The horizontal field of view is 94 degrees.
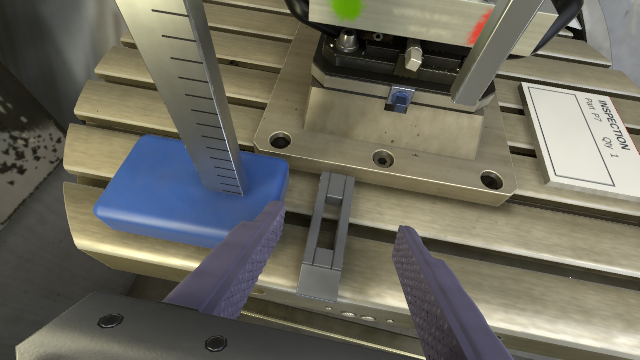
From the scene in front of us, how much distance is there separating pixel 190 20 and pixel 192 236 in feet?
0.485

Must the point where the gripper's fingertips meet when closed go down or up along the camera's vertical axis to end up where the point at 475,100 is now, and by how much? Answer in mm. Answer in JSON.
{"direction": "up", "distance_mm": 66}

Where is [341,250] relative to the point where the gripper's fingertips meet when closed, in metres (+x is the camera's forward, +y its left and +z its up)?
(0.021, -0.003, -0.019)

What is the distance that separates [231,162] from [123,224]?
10.2cm

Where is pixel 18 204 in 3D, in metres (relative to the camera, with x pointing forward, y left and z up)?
(0.440, 0.443, -0.036)

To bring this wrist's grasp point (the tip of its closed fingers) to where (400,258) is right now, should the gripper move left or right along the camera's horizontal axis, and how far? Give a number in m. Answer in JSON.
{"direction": "right", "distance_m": 0.035}

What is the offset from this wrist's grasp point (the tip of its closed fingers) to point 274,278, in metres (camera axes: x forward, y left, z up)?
(0.022, 0.048, -0.041)

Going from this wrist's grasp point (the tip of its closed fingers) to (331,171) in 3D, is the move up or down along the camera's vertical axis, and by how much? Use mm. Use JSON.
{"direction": "up", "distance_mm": 42}

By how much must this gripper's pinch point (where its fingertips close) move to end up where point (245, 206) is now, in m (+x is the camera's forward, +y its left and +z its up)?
(0.015, 0.068, 0.014)

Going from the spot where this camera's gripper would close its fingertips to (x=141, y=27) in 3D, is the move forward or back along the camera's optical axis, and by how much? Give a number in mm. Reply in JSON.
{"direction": "back", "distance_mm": 87}

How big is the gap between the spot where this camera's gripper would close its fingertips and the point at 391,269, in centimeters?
6.6

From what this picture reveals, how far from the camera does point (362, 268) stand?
0.236 m

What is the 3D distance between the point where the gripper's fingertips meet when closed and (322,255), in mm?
31

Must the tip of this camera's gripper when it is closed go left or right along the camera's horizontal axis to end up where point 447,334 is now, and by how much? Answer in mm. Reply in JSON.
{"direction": "right", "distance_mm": 31}

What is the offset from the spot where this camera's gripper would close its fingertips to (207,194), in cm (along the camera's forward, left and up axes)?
(1.8, 9.7, 2.3)

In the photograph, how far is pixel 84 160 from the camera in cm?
27.3

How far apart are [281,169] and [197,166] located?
0.216 ft

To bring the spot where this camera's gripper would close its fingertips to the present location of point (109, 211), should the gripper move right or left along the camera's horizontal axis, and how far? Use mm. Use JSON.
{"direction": "left", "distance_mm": 162}

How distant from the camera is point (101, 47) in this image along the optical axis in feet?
2.068

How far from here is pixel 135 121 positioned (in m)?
0.302
